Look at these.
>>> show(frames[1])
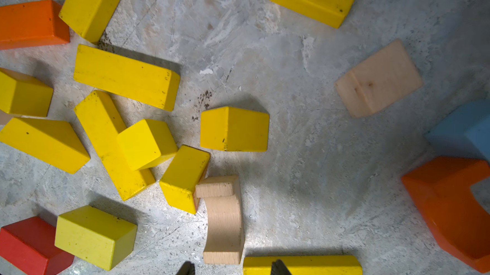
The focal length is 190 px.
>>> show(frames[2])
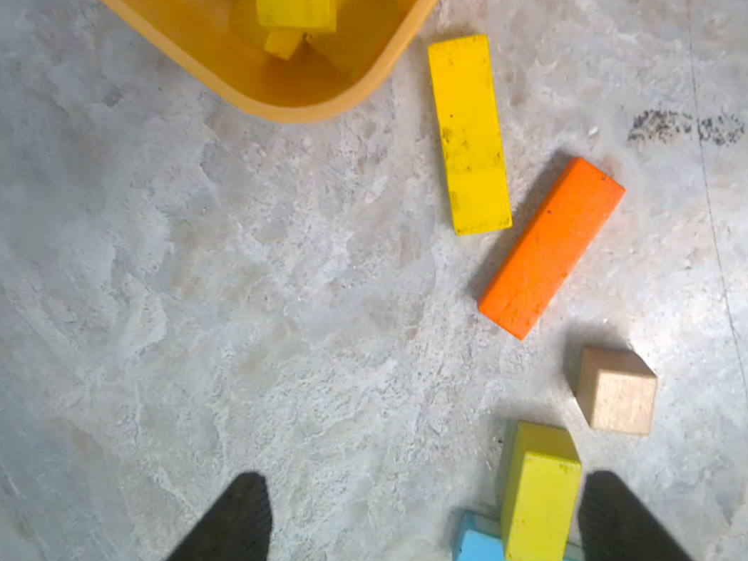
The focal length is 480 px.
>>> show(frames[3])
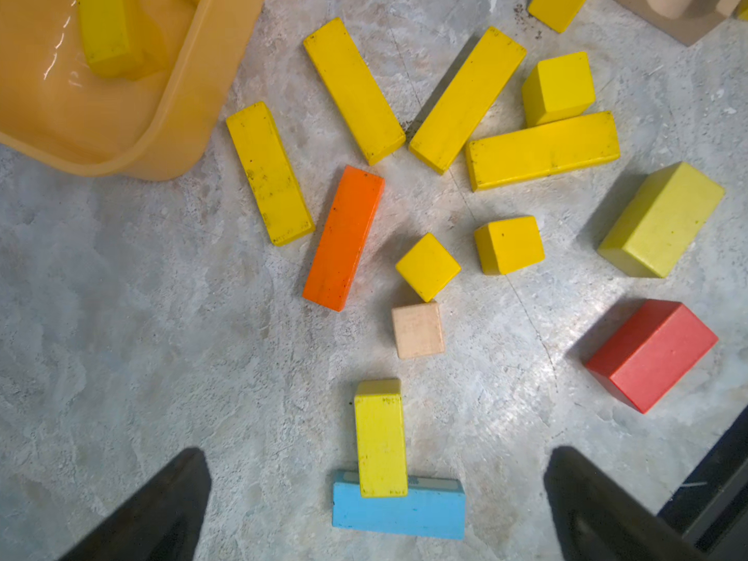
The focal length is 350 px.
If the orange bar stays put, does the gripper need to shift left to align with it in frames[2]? no
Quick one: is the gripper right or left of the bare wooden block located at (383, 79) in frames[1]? left
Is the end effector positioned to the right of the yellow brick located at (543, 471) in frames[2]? no
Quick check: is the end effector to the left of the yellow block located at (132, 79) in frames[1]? no
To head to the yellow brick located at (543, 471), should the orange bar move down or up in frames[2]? down
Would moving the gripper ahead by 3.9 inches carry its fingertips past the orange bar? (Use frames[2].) no
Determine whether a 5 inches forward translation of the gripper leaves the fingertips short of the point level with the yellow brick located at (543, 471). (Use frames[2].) no
